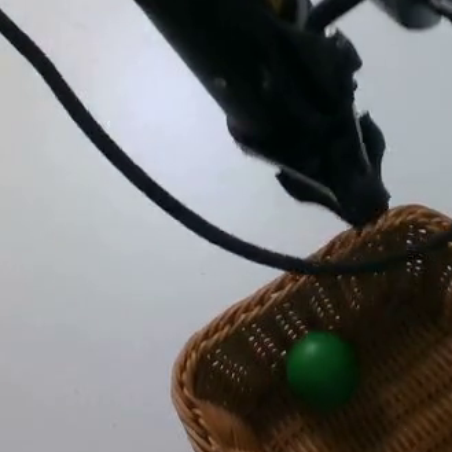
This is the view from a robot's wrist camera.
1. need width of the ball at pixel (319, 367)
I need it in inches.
1.7 inches.
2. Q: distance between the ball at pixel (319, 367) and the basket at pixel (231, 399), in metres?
0.056 metres.
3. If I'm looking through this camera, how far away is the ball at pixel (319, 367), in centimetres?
50.0 centimetres.
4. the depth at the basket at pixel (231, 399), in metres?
0.505 metres.
